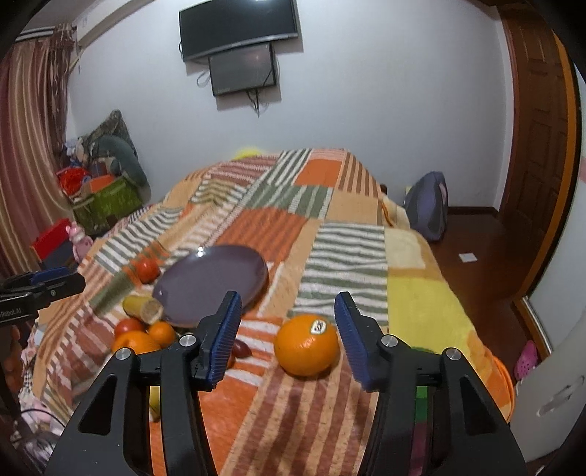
From the viewpoint of this photo, pixel (371, 137) is 126.0 cm away.
A straight line from pixel (293, 369) to pixel (371, 137) would be 143.1 cm long.
Looking through the camera, pixel (293, 369) is about 19.6 cm away.
